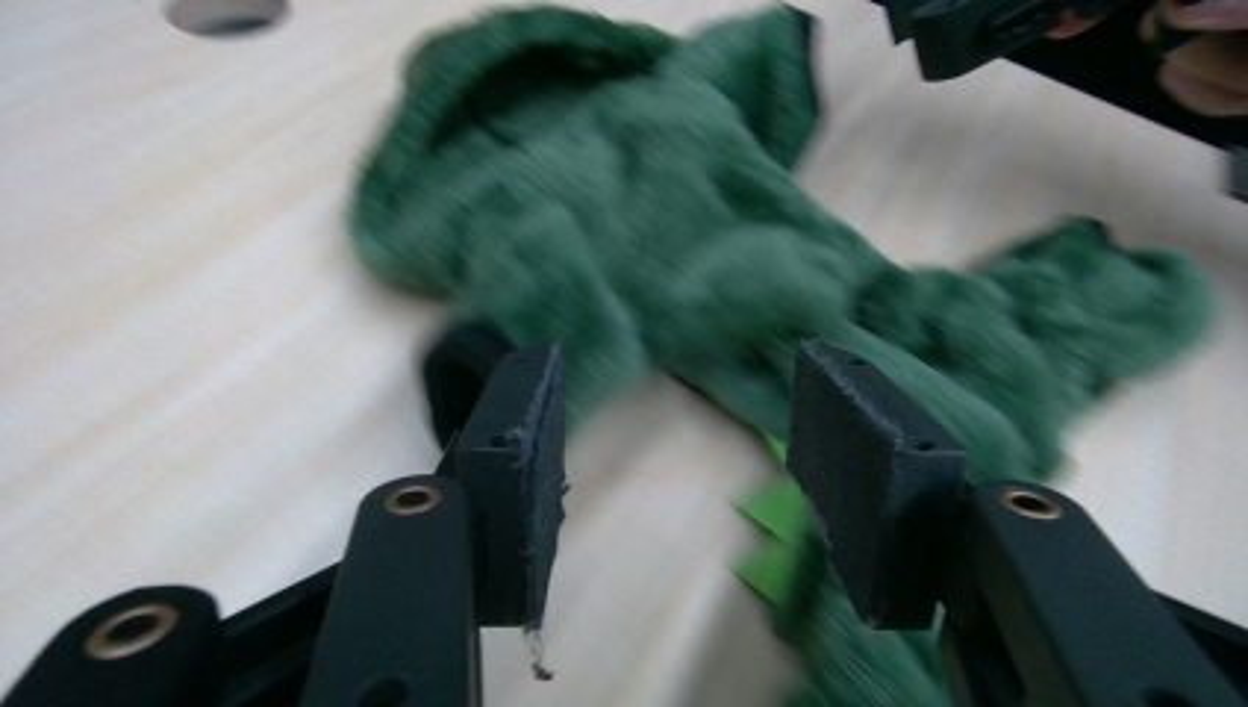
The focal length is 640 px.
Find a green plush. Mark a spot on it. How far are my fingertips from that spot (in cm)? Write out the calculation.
Where the fingertips would meet: at (678, 396), depth ≈ 11.4 cm
Green plush: at (584, 201), depth ≈ 18.2 cm
Forward = object depth − fingertip depth = 18.2 − 11.4 = 6.8 cm
Right of the fingertips ≈ -2.1 cm
Down from the fingertips ≈ -5.1 cm
Total distance = √(forward² + right² + down²) = √(6.8² + (-2.1)² + (-5.1)²) = 8.8 cm
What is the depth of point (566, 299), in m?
0.16
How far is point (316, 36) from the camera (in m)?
0.28
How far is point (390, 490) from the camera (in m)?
0.07
